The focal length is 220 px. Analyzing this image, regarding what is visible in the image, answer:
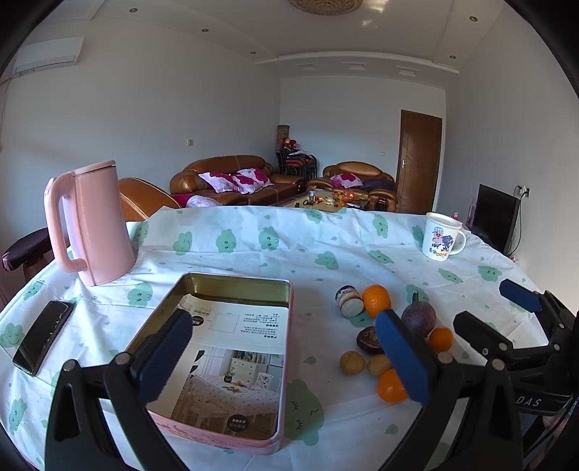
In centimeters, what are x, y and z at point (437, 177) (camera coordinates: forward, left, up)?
(345.0, -304.8, 138.9)

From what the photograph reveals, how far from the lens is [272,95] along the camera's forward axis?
390.8cm

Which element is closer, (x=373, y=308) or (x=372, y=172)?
(x=373, y=308)

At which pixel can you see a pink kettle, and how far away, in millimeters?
(94, 225), 278 millimeters

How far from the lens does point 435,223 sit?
0.416 metres

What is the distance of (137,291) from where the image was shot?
294 millimetres

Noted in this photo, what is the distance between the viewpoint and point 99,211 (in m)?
0.283

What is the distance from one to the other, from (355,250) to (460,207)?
341.7 centimetres

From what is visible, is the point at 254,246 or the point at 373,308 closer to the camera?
the point at 373,308

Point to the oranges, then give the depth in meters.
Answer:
(376, 300), 0.261 meters

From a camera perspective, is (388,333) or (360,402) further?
(360,402)

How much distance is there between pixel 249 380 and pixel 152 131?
9.183 feet

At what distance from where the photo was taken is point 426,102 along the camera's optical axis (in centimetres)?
296.5

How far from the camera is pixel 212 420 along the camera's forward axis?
144 millimetres

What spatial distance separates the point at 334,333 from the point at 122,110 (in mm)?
2722

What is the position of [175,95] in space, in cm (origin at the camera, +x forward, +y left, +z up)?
(208.4, 137.7, 194.6)

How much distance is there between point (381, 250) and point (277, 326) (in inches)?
12.81

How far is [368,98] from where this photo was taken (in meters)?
3.458

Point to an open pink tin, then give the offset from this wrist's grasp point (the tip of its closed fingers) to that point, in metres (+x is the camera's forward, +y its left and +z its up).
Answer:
[232,281], offset (0.155, 0.068, -0.009)

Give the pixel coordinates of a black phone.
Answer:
(43, 337)

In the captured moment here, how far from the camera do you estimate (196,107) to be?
8.049 feet
